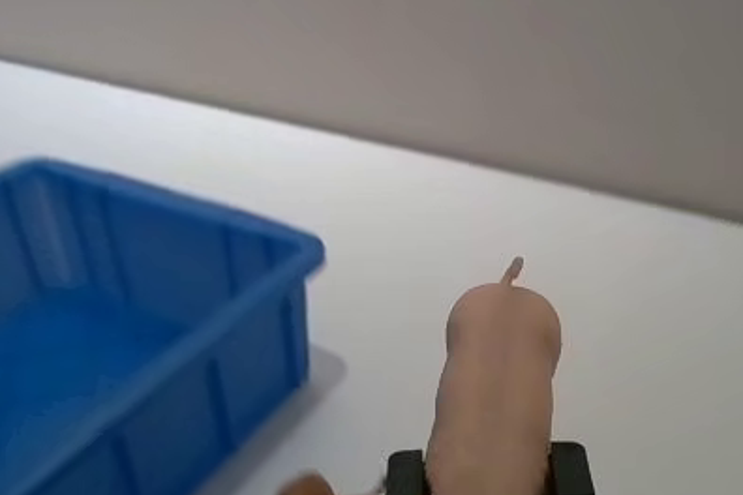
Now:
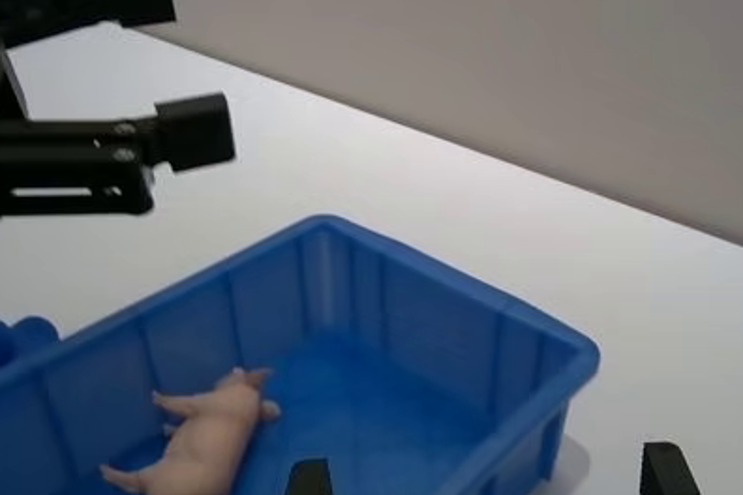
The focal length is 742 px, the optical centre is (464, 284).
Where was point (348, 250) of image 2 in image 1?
[68, 195]
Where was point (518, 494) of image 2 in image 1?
[265, 403]
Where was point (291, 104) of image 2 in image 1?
[31, 88]
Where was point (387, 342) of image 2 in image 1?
[126, 287]
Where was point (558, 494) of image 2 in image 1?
[310, 400]
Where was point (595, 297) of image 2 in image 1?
[354, 228]
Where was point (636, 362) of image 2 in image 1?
[394, 278]
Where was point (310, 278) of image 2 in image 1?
[30, 231]
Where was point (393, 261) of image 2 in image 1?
[112, 195]
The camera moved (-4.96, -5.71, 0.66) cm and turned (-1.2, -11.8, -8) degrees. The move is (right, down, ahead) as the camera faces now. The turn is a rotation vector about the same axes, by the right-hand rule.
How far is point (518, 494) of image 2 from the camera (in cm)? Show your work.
Match in image 1: (265, 403)
Lens distortion: small
With the camera's turn undone = (265, 403) rotated by (1.2, 11.8, 8) degrees = (409, 366)
Disparity in y = 366 − 494 = -128 px
Pixels from centre = 366 − 284 = 82 px
Depth = (focal length × move down − pixels from centre × move ahead) / disparity = (742 × (-5.71) − 82 × 0.66) / (-128) = (-4236.82 − 54.12) / (-128) = -4290.94 / (-128) = 33.5 cm
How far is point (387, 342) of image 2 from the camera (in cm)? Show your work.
Match in image 1: (126, 287)
Lens distortion: small
With the camera's turn undone = (126, 287) rotated by (1.2, 11.8, 8) degrees = (300, 238)
Disparity in y = 238 − 342 = -104 px
Pixels from centre = 238 − 284 = -46 px
Depth = (focal length × move down − pixels from centre × move ahead) / disparity = (742 × (-5.71) − (-46) × 0.66) / (-104) = (-4236.82 − (-30.36)) / (-104) = -4206.46 / (-104) = 40.4 cm
